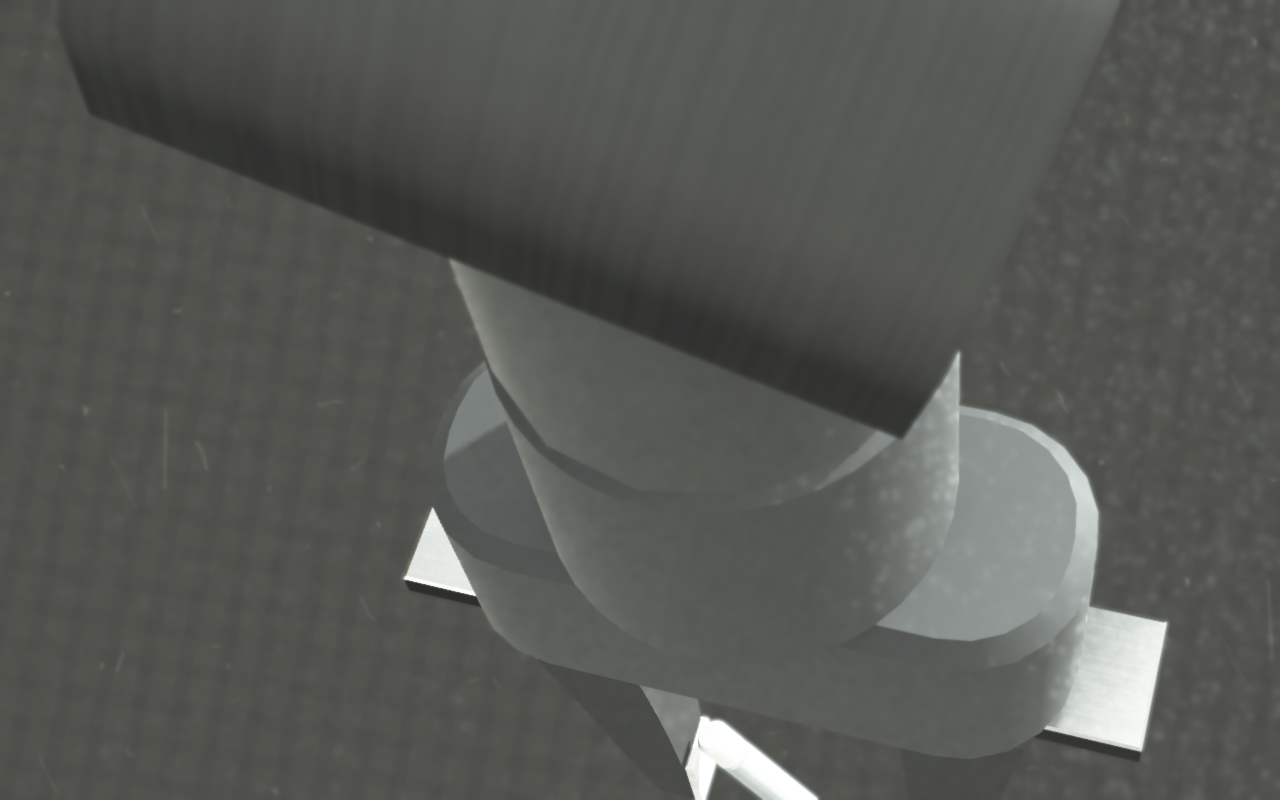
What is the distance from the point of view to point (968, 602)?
0.30 meters

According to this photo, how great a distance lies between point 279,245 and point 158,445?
148mm

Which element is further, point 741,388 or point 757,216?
point 741,388

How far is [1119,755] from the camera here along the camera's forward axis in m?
0.33

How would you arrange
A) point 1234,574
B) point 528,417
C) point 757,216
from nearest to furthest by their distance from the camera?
point 757,216, point 528,417, point 1234,574

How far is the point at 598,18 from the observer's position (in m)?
0.17

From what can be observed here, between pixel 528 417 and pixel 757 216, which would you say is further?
pixel 528 417

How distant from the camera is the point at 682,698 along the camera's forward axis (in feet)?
1.36

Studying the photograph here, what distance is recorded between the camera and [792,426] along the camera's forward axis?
240mm

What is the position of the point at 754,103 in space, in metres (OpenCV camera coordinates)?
(0.010, -0.025, 0.170)

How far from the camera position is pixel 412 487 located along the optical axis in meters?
1.28

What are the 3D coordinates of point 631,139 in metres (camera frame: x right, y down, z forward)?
(-0.001, -0.022, 0.175)

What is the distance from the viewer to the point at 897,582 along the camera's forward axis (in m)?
0.29

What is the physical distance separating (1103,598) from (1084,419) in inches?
4.45

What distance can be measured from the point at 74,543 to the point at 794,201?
1167 millimetres

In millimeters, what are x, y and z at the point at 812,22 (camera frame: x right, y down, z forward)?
(14, -31, 168)

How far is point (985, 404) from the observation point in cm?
128.7

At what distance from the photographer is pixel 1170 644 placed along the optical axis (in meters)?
1.27

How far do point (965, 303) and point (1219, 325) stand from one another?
116.8cm

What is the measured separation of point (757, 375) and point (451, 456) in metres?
0.13

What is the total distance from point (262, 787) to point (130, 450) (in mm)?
227

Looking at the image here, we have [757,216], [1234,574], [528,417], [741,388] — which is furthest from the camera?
[1234,574]
